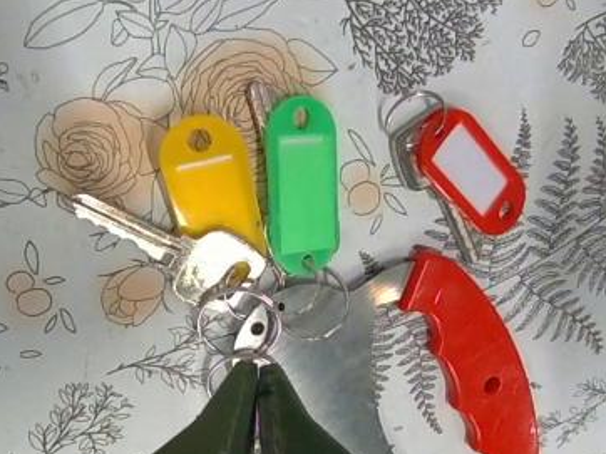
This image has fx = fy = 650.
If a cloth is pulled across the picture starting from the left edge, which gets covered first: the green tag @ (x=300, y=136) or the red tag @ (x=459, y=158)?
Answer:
the green tag
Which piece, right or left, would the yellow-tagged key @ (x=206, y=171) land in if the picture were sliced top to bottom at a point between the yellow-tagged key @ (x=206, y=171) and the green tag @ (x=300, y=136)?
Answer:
left
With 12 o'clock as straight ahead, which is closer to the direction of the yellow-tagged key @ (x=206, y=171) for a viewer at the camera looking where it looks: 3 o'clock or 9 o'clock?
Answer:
9 o'clock
